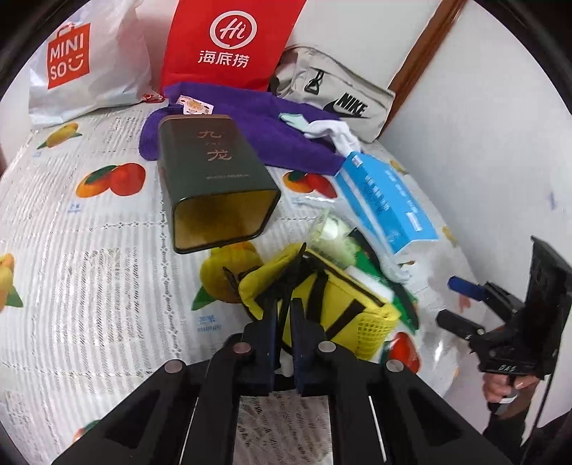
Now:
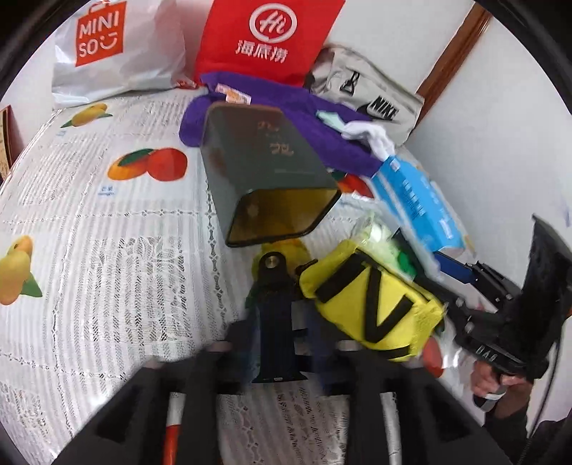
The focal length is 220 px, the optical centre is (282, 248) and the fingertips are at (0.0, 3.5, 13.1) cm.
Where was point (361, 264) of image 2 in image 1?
[309, 267]
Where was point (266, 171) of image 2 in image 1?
[201, 178]
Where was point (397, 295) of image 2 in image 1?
[346, 299]
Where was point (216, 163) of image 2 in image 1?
[163, 174]
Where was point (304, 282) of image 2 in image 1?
[243, 289]
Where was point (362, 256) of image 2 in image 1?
[309, 258]
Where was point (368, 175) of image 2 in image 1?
[331, 173]
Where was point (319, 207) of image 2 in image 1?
[261, 209]
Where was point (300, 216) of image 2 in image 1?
[247, 219]
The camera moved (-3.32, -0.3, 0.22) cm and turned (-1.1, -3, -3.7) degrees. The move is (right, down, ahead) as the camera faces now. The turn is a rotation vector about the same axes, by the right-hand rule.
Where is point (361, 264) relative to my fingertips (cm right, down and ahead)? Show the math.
In image 1: (309, 267)
Lens distortion: too large to triangulate
Depth by eye ≈ 15.2 cm
Right of the camera ≈ 5.8 cm
Down from the camera ≈ 1.2 cm
Offset = (right, down, depth) - fingertips = (5.8, 1.2, 15.2) - (0.0, 3.5, 13.1) = (5.8, -2.3, 2.1) cm
Between the fingers? no
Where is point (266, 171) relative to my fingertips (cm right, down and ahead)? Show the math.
In image 1: (201, 178)
Lens distortion: too large to triangulate
Depth by eye ≈ 12.8 cm
Right of the camera ≈ -1.0 cm
Down from the camera ≈ -4.7 cm
Offset = (right, down, depth) - fingertips = (-1.0, -4.7, 12.8) - (0.0, 3.5, 13.1) = (-1.0, -8.2, -0.3) cm
Between the fingers? no
